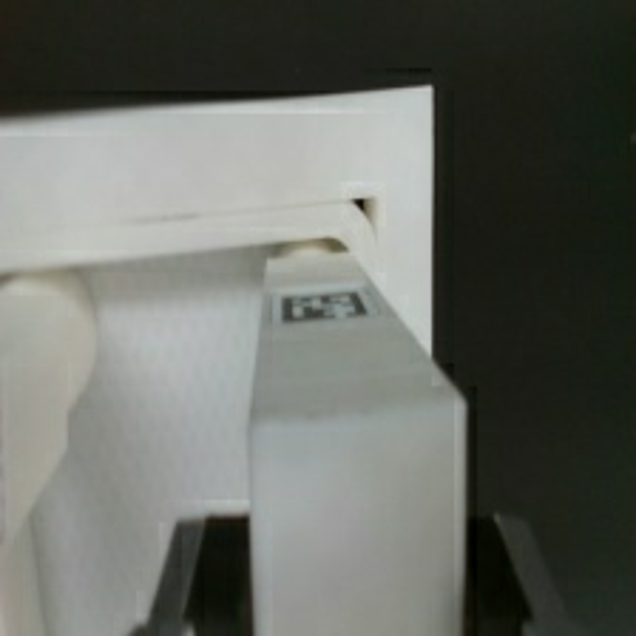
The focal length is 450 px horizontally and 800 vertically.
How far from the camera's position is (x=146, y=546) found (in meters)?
0.20

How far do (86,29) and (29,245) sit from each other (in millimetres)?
51

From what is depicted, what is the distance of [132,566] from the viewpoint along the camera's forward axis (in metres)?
0.20

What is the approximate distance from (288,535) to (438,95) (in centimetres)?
14.8

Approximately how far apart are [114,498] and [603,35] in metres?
0.23

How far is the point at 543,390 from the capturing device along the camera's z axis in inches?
8.17

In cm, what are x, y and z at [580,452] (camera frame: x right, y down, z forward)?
(12.3, 3.7, 21.4)

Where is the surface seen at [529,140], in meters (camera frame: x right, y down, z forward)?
(0.088, -0.041, 0.190)

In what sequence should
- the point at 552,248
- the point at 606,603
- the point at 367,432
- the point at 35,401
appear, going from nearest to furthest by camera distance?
the point at 367,432 → the point at 35,401 → the point at 552,248 → the point at 606,603

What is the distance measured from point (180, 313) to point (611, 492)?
20.9cm

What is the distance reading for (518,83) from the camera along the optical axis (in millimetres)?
187

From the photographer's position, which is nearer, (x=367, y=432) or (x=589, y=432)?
(x=367, y=432)

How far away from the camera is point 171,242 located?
15.7 cm

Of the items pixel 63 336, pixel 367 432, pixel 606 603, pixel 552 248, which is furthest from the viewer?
pixel 606 603

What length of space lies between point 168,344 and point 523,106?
0.16m

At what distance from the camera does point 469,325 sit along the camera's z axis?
7.86 inches

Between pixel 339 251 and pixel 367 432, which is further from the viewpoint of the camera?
pixel 339 251

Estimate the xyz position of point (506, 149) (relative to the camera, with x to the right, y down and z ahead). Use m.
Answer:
(0.078, -0.039, 0.190)

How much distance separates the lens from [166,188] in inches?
6.06

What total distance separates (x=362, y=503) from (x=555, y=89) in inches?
6.61

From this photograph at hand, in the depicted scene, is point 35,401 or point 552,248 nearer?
point 35,401

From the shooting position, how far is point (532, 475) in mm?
214

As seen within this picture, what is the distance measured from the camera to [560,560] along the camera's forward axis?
222 mm
